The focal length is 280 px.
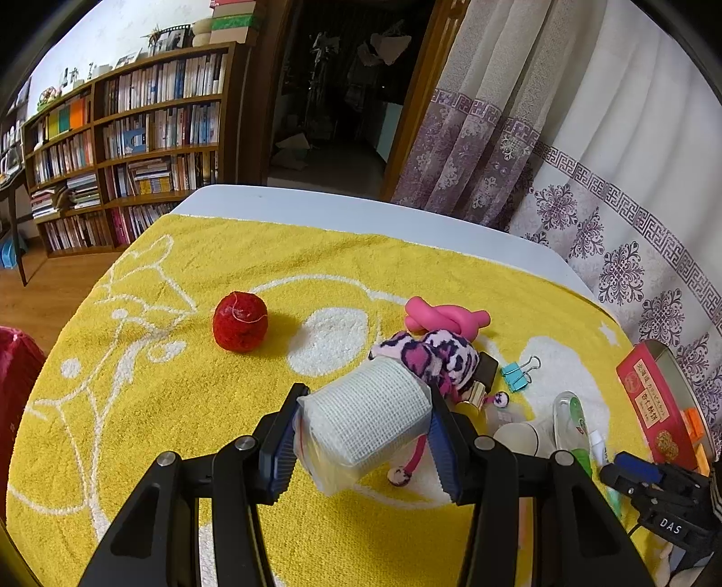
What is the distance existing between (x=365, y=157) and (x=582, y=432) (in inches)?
143.99

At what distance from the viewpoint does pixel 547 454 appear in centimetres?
13.4

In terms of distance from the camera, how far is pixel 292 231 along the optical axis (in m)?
0.316

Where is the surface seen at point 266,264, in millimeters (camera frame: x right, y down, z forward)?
(-97, -52, 258)

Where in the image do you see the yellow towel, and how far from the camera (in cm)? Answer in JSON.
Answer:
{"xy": [181, 407], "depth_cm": 14.1}

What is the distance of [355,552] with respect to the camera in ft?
0.349

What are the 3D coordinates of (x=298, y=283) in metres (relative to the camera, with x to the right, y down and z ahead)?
(-0.061, -0.032, 0.248)

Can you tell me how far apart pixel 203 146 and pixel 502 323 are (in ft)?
4.489

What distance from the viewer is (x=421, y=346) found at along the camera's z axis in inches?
6.25

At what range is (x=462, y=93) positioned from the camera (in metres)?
0.471

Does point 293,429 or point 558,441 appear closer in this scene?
point 293,429

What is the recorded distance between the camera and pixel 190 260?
240 mm

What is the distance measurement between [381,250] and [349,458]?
27.5 cm

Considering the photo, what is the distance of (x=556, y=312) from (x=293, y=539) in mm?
393

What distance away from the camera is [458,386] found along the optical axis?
7.05 inches

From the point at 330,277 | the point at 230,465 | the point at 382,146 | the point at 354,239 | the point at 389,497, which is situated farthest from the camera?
the point at 382,146

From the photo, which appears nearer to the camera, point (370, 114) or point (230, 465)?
point (230, 465)

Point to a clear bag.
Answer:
(365,422)

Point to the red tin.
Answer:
(650,407)

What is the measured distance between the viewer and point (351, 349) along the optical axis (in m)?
0.207
